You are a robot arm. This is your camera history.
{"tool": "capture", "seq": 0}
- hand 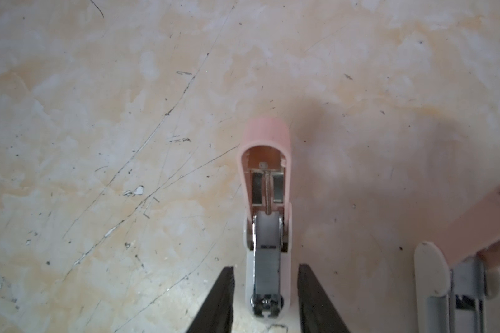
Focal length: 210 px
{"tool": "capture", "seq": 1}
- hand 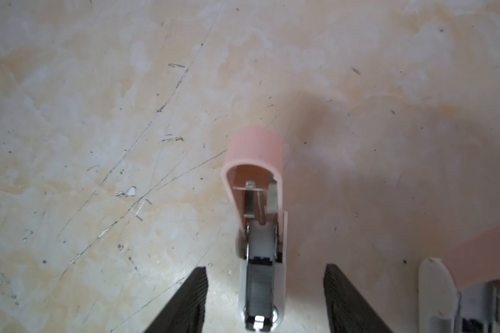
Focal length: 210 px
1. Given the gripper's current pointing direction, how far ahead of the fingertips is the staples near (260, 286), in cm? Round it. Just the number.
1
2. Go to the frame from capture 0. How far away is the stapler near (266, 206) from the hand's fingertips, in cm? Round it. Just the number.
3
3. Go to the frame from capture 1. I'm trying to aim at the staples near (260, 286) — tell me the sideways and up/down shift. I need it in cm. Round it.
left: 0, down: 2
